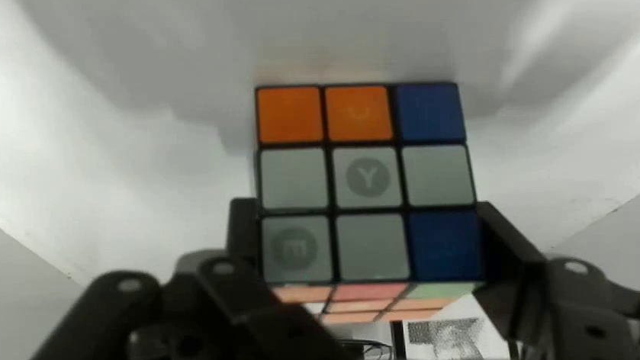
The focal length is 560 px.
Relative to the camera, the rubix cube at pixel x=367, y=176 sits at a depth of 0.150m.
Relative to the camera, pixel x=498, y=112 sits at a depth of 0.177m.
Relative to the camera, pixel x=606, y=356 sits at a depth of 0.091m.
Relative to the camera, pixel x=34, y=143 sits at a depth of 0.170m.
